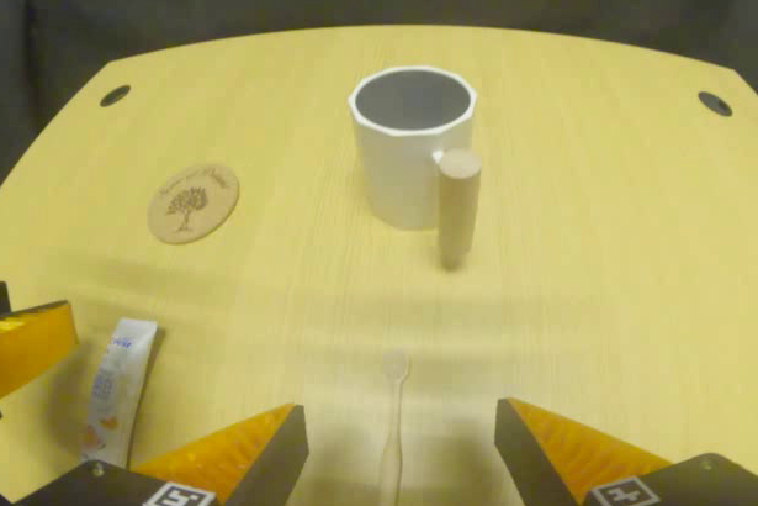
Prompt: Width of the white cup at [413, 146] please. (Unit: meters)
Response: About 0.067 meters.

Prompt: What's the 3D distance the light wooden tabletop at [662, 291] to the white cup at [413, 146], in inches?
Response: About 8.6 inches.

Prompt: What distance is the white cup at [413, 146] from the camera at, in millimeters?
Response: About 224 millimeters.

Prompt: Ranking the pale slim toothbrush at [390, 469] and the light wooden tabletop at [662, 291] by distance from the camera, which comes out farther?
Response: The light wooden tabletop.

